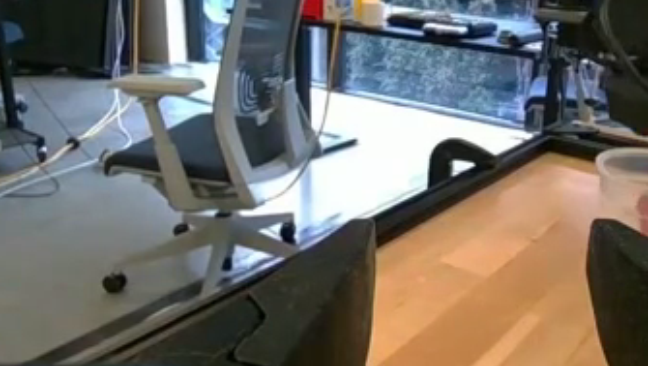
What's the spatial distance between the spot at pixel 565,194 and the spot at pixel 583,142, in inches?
around 6 in
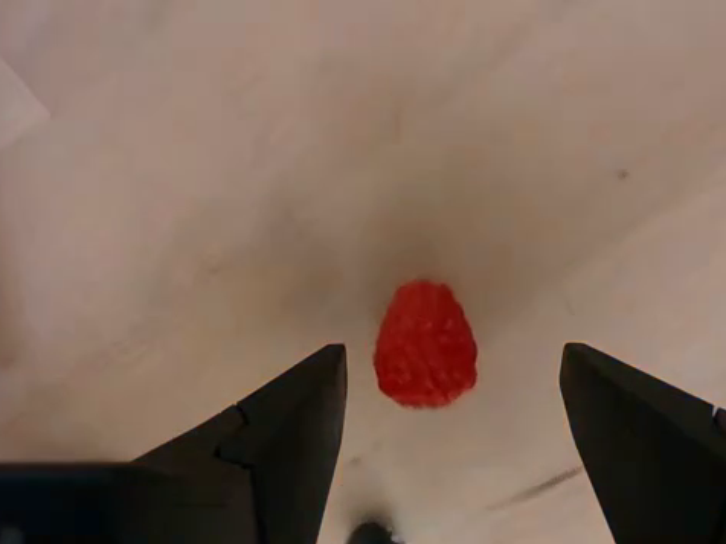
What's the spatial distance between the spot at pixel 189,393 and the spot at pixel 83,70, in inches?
around 3 in
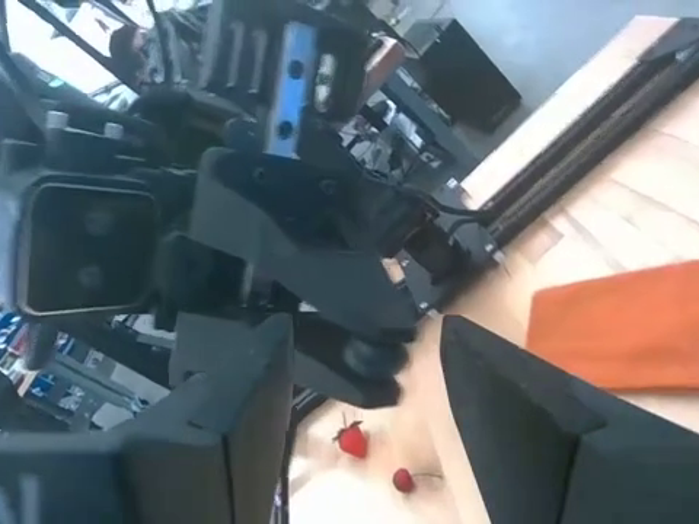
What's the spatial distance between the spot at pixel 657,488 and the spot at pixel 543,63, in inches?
around 113 in
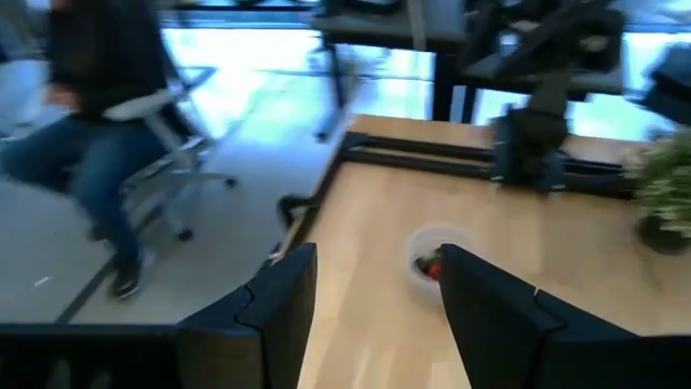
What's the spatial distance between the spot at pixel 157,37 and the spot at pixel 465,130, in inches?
around 51 in
